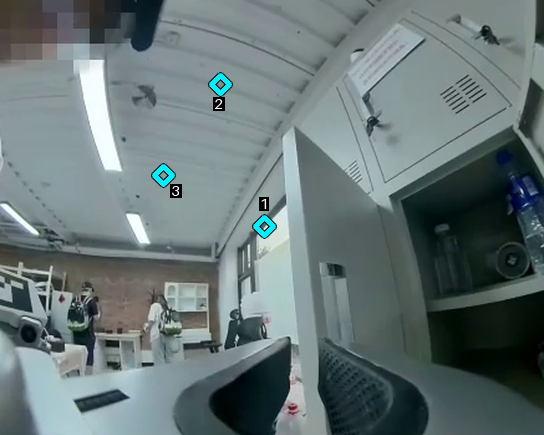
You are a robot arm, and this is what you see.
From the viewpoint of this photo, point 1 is 3.22m away.
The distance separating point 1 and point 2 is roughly 2.17m.
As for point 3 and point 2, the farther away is point 3.
